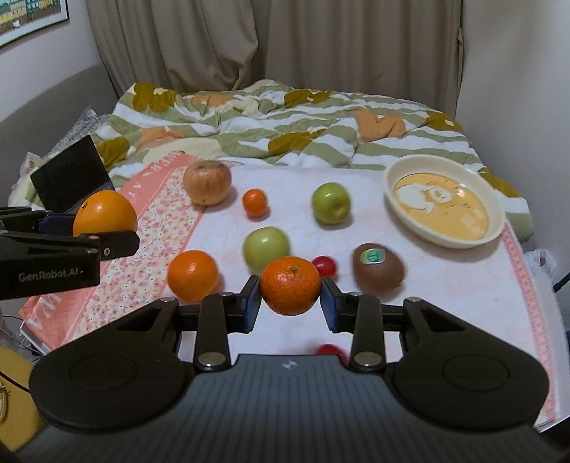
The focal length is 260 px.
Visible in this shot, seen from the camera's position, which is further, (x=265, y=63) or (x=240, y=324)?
(x=265, y=63)

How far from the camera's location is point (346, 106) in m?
1.057

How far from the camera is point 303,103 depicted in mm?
1158

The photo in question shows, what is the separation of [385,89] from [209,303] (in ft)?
5.136

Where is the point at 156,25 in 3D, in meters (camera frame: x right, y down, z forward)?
(-0.740, -1.087, 1.054)

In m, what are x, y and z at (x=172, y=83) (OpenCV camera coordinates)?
(-0.682, -0.797, 1.317)

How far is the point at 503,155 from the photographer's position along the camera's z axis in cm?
78.8

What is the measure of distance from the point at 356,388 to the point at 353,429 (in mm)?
12

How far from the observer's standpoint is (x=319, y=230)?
34.1cm

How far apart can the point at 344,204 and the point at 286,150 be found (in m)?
0.556

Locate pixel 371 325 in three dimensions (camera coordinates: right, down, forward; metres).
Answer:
(0.025, 0.032, 0.074)

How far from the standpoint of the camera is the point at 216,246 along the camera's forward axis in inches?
13.04

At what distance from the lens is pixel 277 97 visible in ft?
3.766

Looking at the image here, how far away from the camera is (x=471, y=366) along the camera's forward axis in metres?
0.045

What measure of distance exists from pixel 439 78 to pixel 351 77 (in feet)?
1.695

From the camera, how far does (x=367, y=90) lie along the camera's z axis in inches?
52.75

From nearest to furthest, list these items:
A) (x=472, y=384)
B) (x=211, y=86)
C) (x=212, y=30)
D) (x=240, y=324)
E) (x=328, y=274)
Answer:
(x=472, y=384), (x=240, y=324), (x=328, y=274), (x=212, y=30), (x=211, y=86)

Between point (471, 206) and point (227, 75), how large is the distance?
140.7cm

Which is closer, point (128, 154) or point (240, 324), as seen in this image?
point (240, 324)

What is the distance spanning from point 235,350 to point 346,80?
57.94 inches

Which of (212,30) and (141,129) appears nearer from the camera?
(141,129)

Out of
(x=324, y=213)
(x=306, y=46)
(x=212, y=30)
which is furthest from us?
(x=306, y=46)

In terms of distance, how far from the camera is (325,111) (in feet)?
3.457
